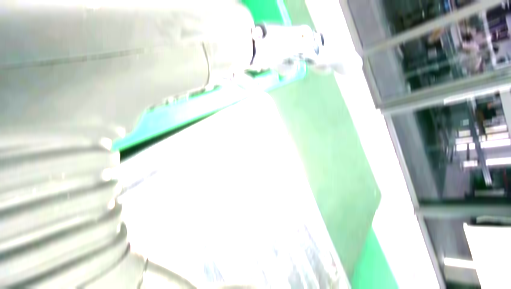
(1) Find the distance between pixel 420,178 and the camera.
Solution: around 319 cm
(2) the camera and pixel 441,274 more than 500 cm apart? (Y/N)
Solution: N
